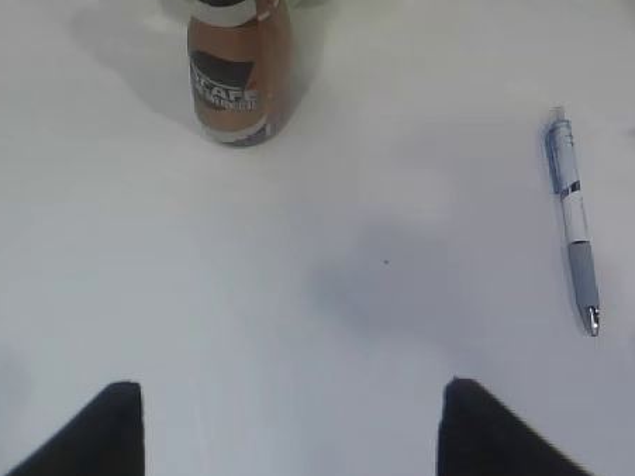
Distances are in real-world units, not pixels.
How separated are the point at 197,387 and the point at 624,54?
359 millimetres

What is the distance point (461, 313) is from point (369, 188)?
3.66 inches

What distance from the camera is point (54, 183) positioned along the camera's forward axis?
1.339ft

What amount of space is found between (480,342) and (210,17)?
0.229m

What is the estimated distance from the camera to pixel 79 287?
386mm

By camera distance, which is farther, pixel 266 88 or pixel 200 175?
pixel 200 175

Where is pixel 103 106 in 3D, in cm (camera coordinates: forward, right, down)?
(43.1, -13.4, -8.3)

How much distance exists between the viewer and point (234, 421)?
368mm

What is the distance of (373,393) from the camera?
15.03 inches

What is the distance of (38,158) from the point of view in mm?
413

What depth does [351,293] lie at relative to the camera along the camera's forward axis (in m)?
0.402

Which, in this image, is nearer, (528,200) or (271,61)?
(271,61)

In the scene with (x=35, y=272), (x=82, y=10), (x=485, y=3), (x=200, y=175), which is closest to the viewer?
(x=35, y=272)

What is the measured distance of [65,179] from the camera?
0.410 meters

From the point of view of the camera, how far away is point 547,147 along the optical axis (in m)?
0.452

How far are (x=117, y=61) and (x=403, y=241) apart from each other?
21.6 centimetres

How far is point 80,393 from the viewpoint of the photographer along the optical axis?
365 mm

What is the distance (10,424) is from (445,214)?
0.895ft

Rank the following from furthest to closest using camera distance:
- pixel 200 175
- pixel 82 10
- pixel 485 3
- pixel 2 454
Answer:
pixel 485 3, pixel 82 10, pixel 200 175, pixel 2 454

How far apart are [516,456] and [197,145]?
360 millimetres

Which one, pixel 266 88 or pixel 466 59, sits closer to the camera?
pixel 266 88

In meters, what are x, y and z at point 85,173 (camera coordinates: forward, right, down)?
(0.412, -0.140, -0.039)

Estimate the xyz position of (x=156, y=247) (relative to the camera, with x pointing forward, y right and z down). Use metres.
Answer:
(0.400, -0.094, 0.005)
